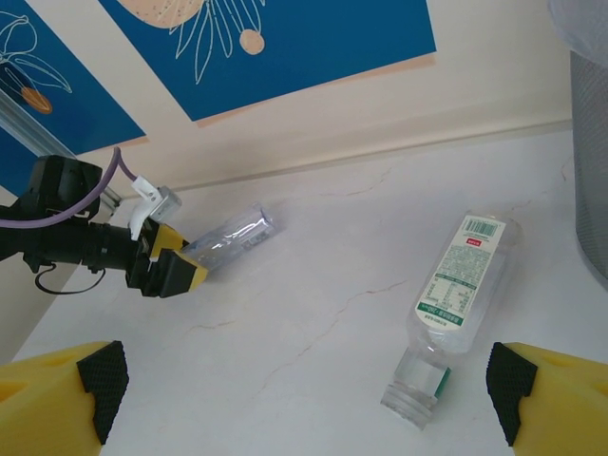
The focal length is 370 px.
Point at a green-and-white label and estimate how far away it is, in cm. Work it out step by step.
Location: (462, 286)
Edge pixels: (440, 262), (482, 281)
Apparent size = √((482 − 440)² + (281 − 262)²) = 46 px
Physical size ≈ 3.9 cm
Depth = focal length × physical size ÷ apparent size = 370 × 3.9 ÷ 46 = 31.4 cm
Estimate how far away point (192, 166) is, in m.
0.762
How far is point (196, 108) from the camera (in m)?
0.634
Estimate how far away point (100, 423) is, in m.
0.084
